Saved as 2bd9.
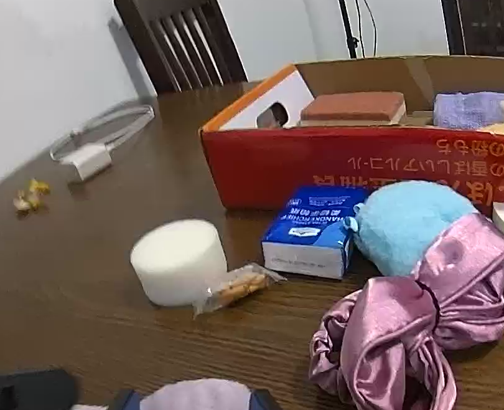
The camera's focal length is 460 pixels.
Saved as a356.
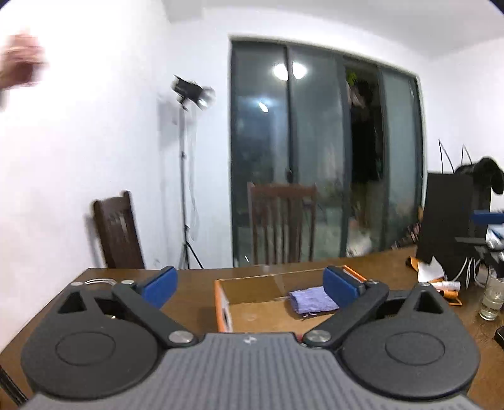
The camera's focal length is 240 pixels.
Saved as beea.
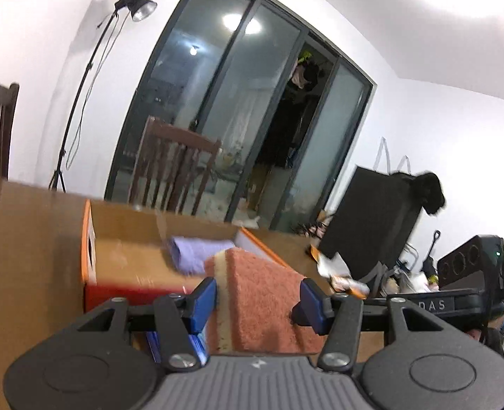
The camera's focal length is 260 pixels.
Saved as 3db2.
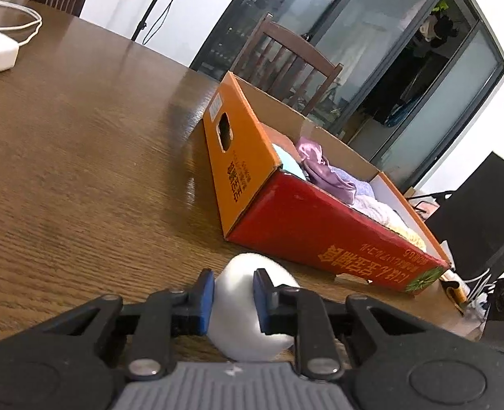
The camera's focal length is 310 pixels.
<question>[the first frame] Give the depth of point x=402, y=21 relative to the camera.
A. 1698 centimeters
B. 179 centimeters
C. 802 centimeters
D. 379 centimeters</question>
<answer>B. 179 centimeters</answer>
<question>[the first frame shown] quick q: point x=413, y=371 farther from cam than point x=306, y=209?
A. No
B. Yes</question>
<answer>A. No</answer>
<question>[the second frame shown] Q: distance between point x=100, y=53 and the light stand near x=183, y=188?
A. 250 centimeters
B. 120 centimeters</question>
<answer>B. 120 centimeters</answer>
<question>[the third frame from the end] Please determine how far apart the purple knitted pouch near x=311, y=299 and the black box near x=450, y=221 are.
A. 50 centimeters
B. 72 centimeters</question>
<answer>A. 50 centimeters</answer>
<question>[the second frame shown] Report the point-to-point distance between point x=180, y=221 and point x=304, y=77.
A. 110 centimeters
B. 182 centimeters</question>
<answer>B. 182 centimeters</answer>
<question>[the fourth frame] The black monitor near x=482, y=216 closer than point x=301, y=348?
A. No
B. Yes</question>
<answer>A. No</answer>
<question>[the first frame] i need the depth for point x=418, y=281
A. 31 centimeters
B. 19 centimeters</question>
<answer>B. 19 centimeters</answer>
